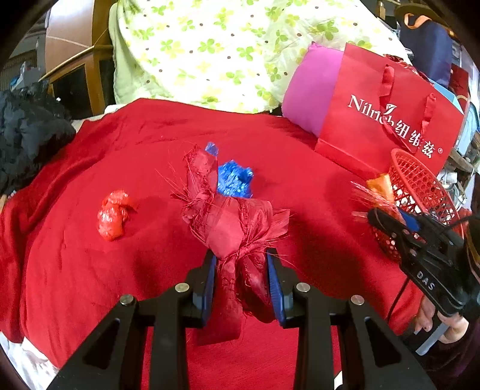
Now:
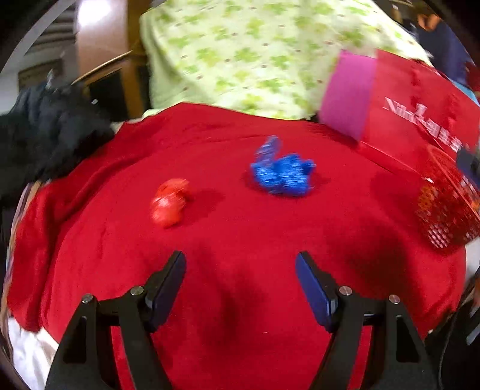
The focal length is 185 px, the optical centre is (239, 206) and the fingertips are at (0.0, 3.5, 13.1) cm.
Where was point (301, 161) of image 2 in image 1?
[240, 169]
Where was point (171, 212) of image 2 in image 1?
[113, 226]
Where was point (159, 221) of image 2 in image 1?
[103, 234]
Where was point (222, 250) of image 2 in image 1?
[160, 261]
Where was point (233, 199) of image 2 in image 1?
[174, 207]
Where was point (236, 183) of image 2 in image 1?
[181, 187]
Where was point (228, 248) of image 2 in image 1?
[165, 260]
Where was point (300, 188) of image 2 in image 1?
[239, 196]
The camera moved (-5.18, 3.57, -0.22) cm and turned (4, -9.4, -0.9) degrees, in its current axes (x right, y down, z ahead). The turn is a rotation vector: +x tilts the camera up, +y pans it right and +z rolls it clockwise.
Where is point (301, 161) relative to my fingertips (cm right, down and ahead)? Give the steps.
Same point in image 1: (240, 169)
Lens distortion: too large to triangulate
Depth ~ 27.8 cm
Right of the camera ~ 9.9 cm
Down from the camera ~ -7.2 cm
Offset = (right, down, depth) - fingertips = (9.9, -7.2, 27.8) - (0.0, 3.5, 13.1) = (9.9, -10.7, 14.7) cm
Between the fingers? no
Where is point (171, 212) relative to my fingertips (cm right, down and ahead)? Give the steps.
Same point in image 1: (113, 226)
Lens distortion: too large to triangulate
Depth ~ 26.2 cm
Right of the camera ~ -10.1 cm
Down from the camera ~ 1.0 cm
Offset = (right, down, depth) - fingertips = (-10.1, 1.0, 26.2) - (0.0, 3.5, 13.1) = (-10.1, -2.5, 13.1) cm
Between the fingers? no
